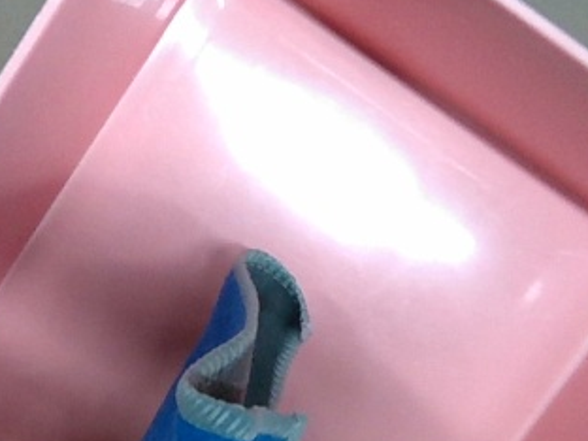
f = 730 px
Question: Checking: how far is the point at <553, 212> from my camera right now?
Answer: 0.308 m

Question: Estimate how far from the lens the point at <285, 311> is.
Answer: 0.235 m

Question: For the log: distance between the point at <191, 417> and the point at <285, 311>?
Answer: 0.087 m

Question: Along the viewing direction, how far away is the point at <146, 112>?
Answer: 0.296 m

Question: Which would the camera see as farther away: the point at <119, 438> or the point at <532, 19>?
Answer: the point at <119, 438>

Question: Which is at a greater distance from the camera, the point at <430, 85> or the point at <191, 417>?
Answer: the point at <430, 85>

